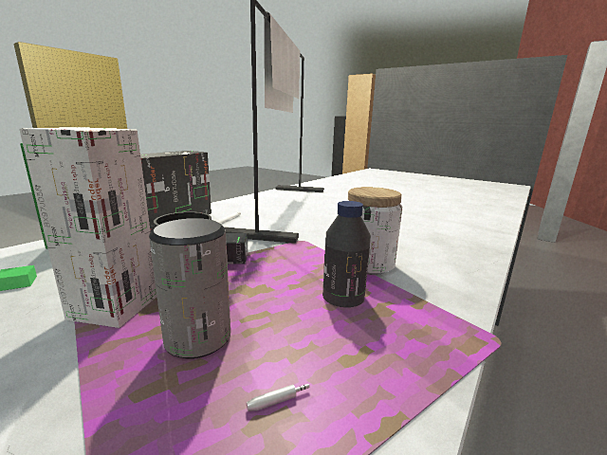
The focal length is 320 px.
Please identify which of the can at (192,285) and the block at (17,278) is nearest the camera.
The can.
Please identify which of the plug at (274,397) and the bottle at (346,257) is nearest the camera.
The plug.
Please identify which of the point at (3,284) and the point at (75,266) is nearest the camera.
The point at (75,266).
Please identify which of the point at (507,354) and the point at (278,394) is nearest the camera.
The point at (278,394).
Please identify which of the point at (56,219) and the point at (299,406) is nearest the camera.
The point at (299,406).
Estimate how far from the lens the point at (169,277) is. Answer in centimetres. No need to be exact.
Roughly 27 centimetres.
